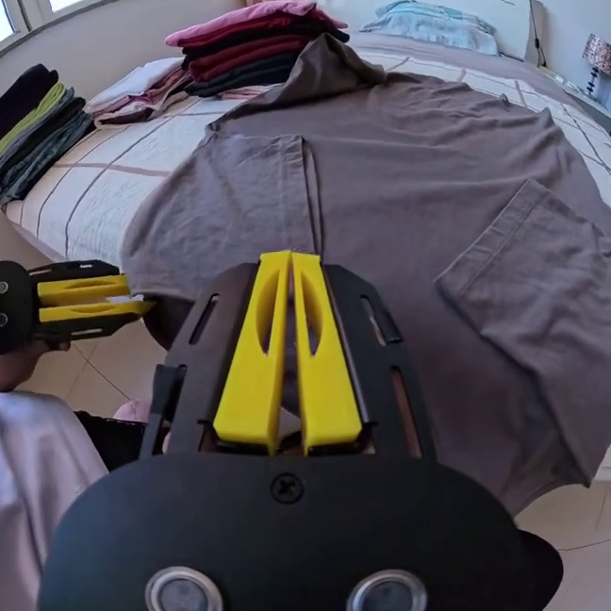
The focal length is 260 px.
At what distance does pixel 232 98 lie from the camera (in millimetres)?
415

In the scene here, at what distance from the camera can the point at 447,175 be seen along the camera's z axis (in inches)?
9.10

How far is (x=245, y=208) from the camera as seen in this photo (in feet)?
0.760

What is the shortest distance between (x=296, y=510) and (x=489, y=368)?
0.173 m

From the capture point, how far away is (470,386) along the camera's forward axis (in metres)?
0.159

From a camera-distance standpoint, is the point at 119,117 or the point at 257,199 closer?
the point at 257,199

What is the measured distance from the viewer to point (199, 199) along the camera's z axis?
246mm

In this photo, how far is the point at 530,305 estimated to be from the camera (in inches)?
6.32

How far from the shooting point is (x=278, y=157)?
0.840ft

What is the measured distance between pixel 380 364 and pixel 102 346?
1094 mm

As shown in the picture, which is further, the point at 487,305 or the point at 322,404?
the point at 487,305

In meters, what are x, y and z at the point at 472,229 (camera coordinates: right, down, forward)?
(0.145, -0.063, 0.196)

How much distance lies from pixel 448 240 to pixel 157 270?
26.8 centimetres

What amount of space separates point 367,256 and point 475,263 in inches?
3.45

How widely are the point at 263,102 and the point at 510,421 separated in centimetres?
49.3

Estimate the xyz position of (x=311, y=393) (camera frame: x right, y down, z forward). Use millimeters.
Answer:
(2, 24, 69)

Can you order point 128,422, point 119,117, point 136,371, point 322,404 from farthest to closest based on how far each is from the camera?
point 136,371, point 119,117, point 128,422, point 322,404

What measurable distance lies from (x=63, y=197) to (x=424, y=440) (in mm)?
596

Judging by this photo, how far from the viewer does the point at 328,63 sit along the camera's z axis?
0.322m

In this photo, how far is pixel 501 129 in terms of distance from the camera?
0.306 meters

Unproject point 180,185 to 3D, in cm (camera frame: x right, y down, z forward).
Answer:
(-14.1, -13.5, 25.8)

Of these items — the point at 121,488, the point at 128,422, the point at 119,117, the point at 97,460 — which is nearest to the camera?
the point at 121,488

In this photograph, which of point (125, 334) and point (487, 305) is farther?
point (125, 334)
